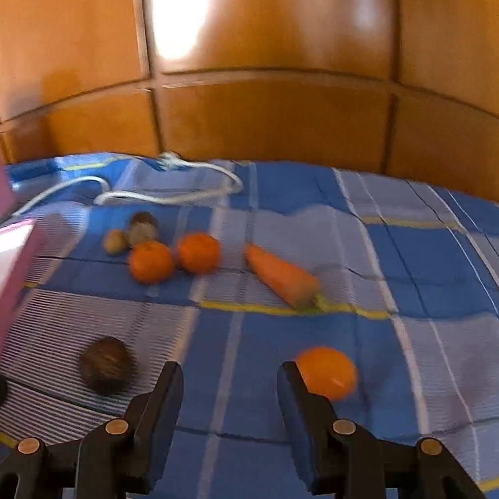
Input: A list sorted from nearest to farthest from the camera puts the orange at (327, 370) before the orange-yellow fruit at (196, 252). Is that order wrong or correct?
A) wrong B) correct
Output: B) correct
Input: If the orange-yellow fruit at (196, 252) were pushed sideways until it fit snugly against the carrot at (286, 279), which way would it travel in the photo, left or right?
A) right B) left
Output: A) right
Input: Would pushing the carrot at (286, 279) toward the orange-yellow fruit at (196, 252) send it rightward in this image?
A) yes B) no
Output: B) no
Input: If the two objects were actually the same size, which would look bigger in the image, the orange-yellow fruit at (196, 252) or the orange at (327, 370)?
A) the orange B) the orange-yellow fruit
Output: A) the orange
